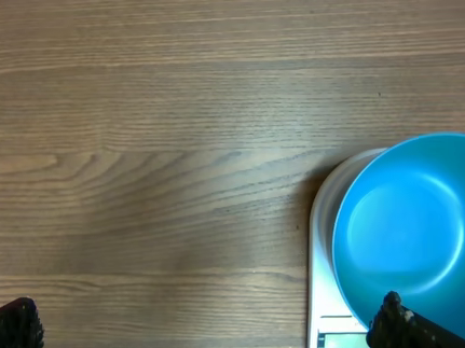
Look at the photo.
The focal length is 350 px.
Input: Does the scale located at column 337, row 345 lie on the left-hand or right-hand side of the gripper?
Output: right
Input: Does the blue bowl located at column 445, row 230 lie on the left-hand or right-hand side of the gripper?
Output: right
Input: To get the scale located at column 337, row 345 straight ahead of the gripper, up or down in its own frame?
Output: down
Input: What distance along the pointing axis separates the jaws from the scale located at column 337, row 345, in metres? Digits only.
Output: 0.171
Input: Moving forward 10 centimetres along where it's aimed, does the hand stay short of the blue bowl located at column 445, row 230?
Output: Yes
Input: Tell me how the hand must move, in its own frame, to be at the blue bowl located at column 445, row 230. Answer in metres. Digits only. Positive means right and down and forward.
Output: [0.214, 0.098, 0.203]
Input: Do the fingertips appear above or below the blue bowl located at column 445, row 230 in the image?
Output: Below
